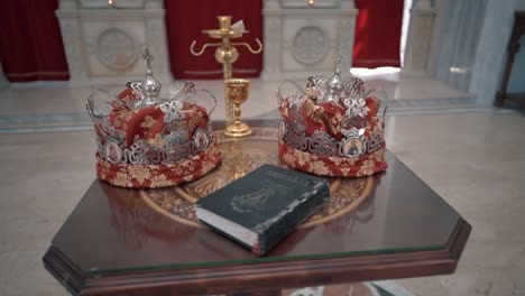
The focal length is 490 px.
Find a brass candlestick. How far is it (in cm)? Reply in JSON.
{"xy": [226, 52], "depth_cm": 113.4}
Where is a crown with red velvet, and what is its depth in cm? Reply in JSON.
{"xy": [153, 133], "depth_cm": 86.5}
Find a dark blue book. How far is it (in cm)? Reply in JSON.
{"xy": [263, 206], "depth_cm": 75.4}
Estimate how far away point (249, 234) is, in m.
0.71
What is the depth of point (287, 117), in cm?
95.5
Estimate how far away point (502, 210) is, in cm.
155.6
